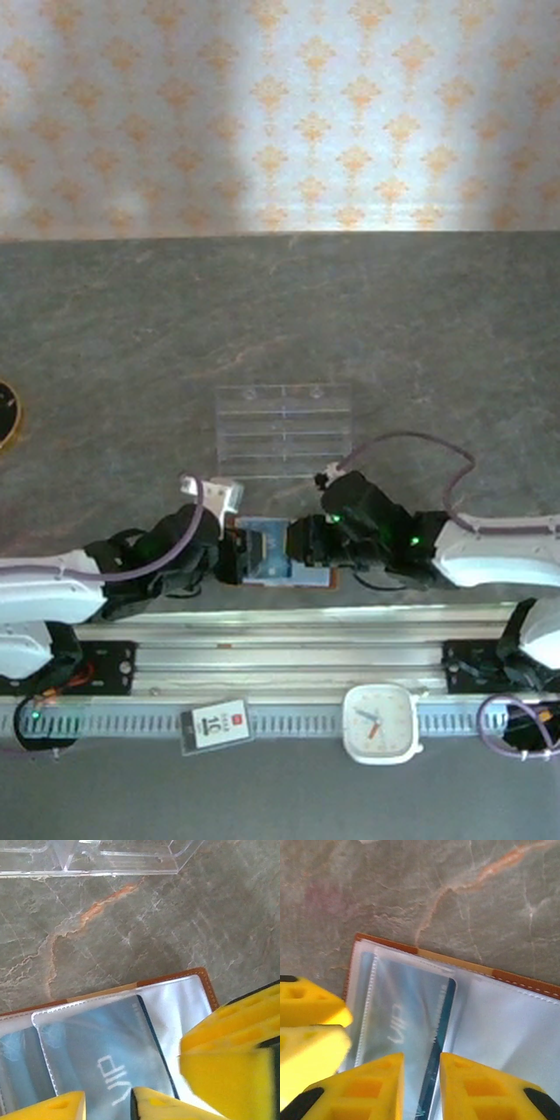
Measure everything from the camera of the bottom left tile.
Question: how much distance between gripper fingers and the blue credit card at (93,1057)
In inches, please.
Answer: 1.1

